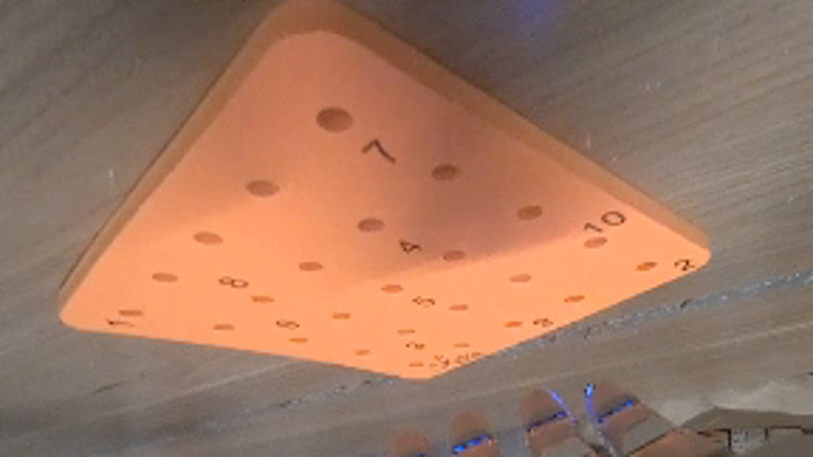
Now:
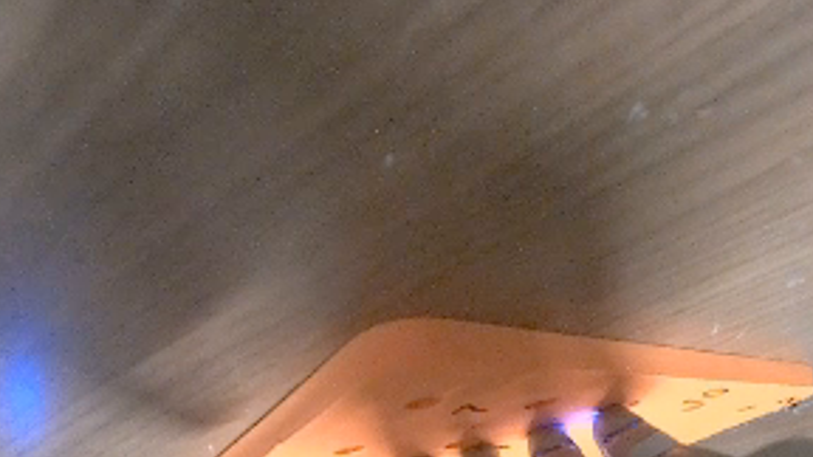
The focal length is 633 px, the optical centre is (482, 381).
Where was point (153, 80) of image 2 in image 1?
out of view
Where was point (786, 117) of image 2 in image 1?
out of view
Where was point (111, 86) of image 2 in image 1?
out of view
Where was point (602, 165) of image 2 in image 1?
out of view
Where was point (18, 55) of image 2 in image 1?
out of view
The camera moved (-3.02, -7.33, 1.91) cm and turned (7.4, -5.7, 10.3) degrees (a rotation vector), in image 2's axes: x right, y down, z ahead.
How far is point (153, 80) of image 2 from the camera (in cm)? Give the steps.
Match in image 1: out of view, so can't triangulate
Depth ≈ 8.2 cm
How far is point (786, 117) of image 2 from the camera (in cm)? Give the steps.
Match in image 1: out of view, so can't triangulate
Depth ≈ 11.8 cm
